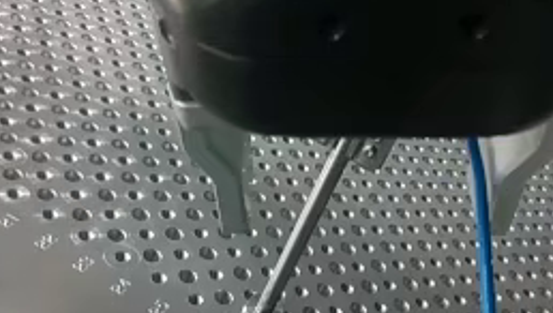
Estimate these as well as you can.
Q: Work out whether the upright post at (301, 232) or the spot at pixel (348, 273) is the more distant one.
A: the spot at pixel (348, 273)
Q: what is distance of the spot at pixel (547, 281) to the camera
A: 16 inches
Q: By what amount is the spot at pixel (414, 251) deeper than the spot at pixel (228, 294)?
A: 3 inches
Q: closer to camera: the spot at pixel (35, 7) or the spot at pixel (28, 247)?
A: the spot at pixel (28, 247)
